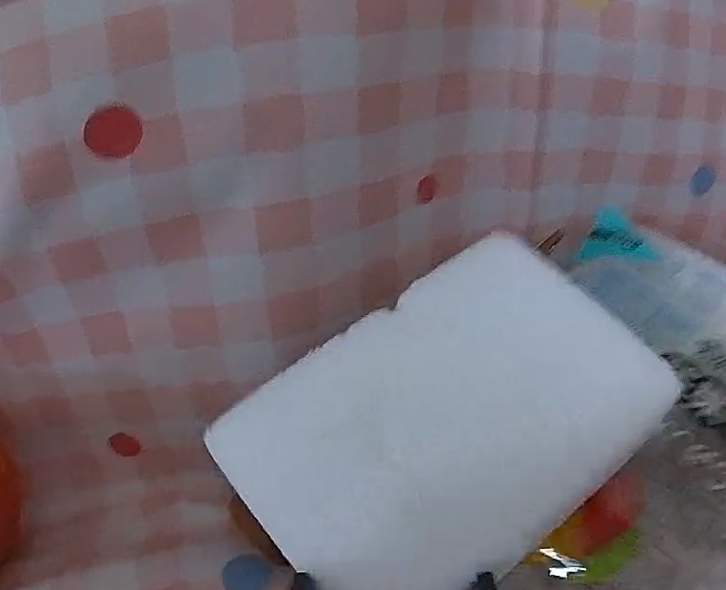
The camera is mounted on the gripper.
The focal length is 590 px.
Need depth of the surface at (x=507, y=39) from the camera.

Close to 16.9 cm.

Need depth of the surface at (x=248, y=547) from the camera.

Close to 16.1 cm.

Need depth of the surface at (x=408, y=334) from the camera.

Close to 14.5 cm.

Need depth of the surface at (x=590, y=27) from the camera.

Close to 17.4 cm.

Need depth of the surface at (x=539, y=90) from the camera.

Close to 18.2 cm.

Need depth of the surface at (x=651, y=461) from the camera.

Close to 15.1 cm.

